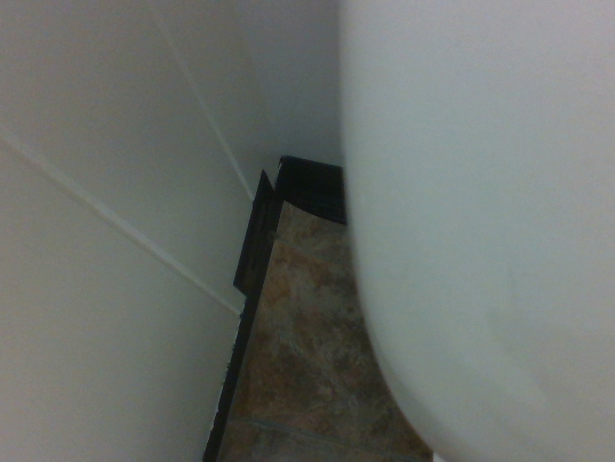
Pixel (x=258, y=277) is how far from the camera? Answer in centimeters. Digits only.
76.3
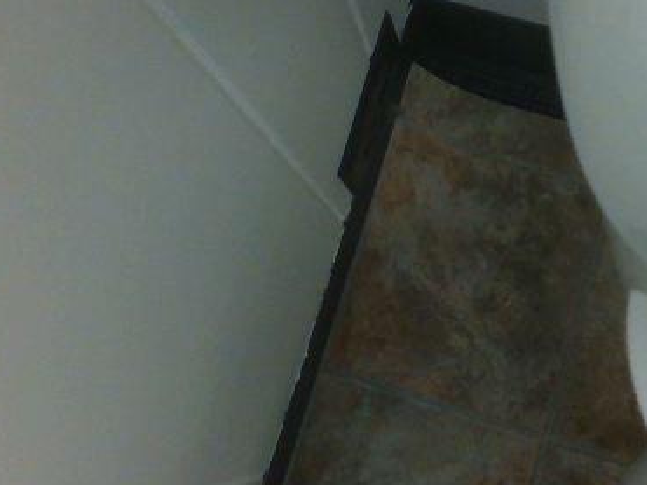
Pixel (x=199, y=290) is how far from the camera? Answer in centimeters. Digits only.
49.5
